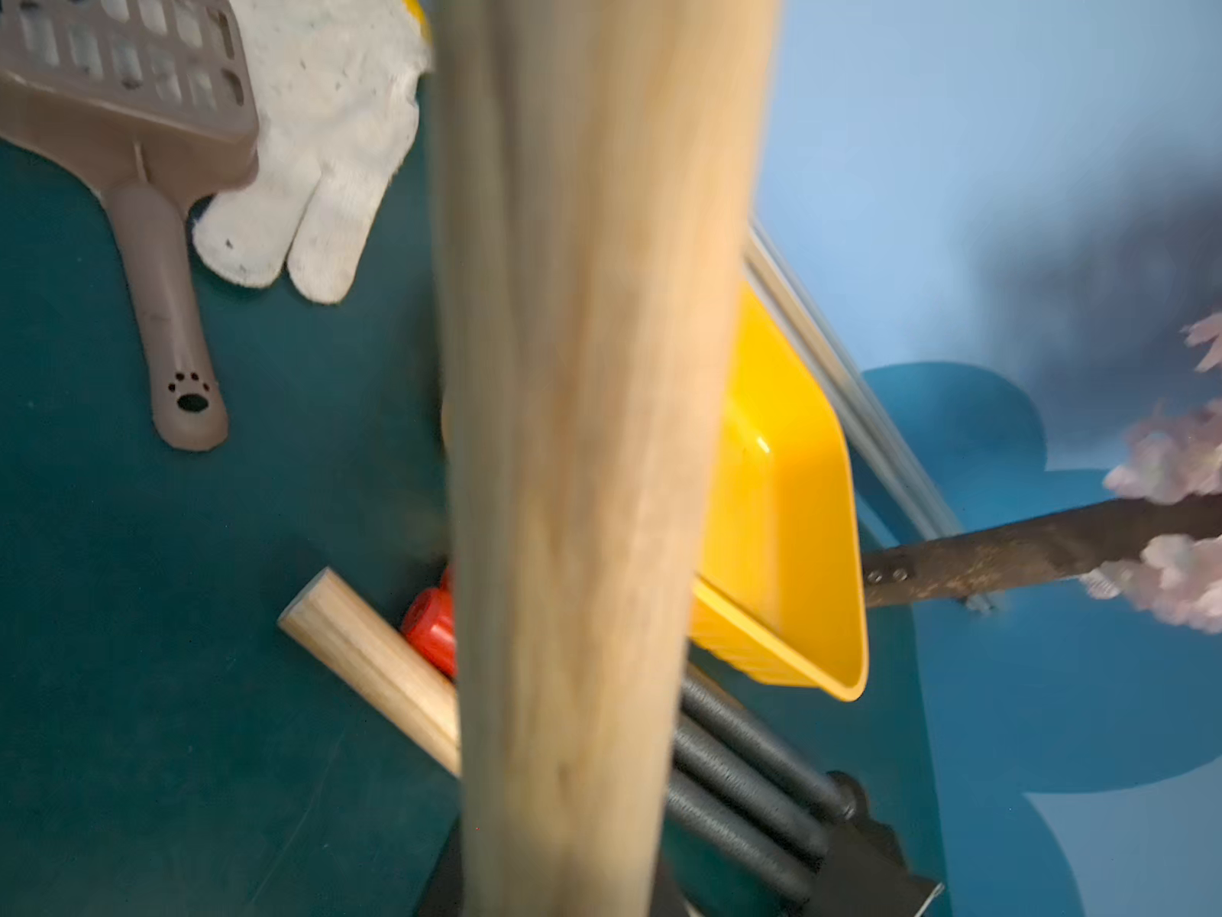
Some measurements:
How far from the camera would you say the white glove is in cm? Number only.
Answer: 24.5
What is the real-world size of the handle at (189, 412) at its longest in cm? Number only.
Answer: 8.8
Find the depth of the brown scoop. (in cm) Number only.
Answer: 16.4
What's the camera's distance to the handle at (189, 412) in cm? Number only.
Answer: 17.4
